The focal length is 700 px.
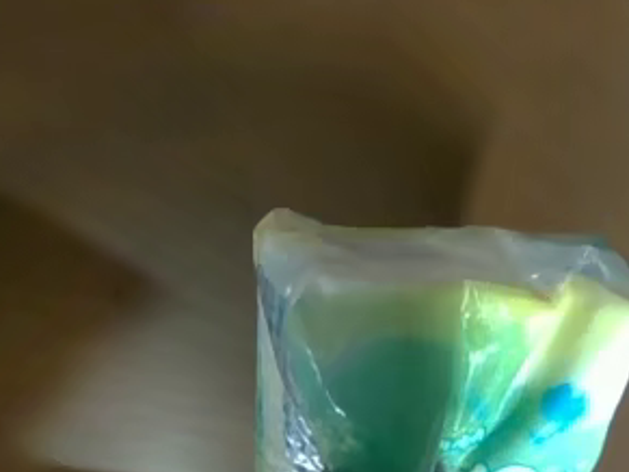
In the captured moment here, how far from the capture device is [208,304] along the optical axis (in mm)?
160

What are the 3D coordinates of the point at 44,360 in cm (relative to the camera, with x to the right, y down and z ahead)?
(-6.7, 3.1, 18.3)

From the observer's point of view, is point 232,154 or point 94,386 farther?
point 94,386

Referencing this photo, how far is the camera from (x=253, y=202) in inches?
5.77

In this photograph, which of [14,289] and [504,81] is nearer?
[504,81]

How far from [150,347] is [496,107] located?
98 mm

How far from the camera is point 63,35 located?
0.485 ft

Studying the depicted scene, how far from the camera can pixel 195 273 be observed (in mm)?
158

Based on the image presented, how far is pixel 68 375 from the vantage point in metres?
0.182

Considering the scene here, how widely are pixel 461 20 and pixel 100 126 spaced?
0.078 meters

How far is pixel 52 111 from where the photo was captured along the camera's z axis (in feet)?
0.508

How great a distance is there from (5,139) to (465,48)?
10.3cm

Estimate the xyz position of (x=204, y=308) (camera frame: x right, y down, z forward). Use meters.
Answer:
(-0.024, 0.016, 0.160)

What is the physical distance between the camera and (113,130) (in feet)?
0.498

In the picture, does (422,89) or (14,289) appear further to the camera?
(14,289)

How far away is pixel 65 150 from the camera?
15.8cm

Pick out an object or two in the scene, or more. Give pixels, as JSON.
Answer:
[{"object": "packet", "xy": [454, 386]}]

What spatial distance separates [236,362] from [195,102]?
0.059 metres
